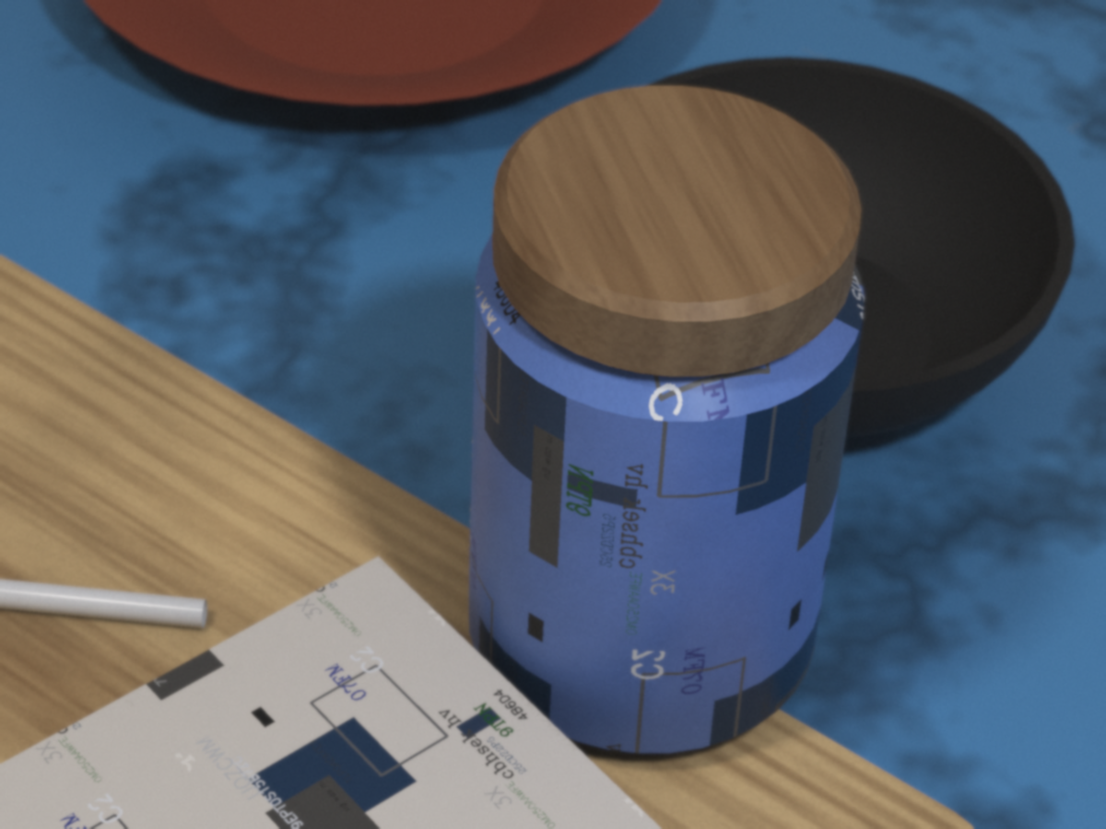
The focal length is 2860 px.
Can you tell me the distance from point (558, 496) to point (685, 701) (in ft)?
0.16

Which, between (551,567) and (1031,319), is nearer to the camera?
(551,567)

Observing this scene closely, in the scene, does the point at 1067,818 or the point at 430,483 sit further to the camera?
the point at 430,483

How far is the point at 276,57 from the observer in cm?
62.8

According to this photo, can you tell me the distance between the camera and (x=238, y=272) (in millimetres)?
582

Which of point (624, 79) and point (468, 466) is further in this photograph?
point (624, 79)

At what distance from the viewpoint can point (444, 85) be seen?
603 millimetres

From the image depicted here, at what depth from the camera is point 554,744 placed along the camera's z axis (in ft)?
1.55

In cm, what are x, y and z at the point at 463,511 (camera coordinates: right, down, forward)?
(-1.7, 1.8, 53.5)

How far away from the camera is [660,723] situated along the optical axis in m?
0.48

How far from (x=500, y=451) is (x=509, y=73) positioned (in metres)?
0.17

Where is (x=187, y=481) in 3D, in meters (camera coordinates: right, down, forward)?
(-0.069, 0.013, 0.537)

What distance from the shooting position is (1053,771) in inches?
19.46

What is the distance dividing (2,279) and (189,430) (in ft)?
0.20

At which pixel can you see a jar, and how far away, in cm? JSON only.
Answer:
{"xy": [660, 413], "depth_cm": 43.2}

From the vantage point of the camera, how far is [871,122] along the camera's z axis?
23.07 inches

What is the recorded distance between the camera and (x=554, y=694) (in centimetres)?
48.2

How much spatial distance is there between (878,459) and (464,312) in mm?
89
